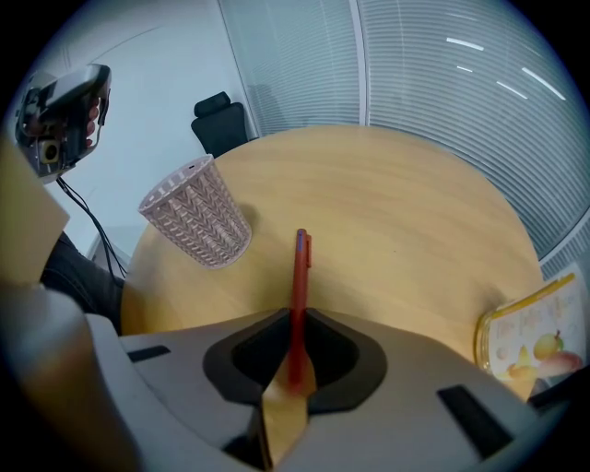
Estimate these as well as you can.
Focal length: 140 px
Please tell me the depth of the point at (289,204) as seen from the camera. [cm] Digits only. 20.0
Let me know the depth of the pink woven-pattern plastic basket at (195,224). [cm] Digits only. 10.1
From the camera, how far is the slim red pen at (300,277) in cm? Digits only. 12.5
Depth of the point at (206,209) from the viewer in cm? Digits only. 10.2
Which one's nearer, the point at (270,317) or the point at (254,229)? point at (270,317)
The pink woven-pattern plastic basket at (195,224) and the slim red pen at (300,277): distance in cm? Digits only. 10.2
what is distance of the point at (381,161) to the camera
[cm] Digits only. 25.0
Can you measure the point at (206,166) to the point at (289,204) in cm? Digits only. 12.6
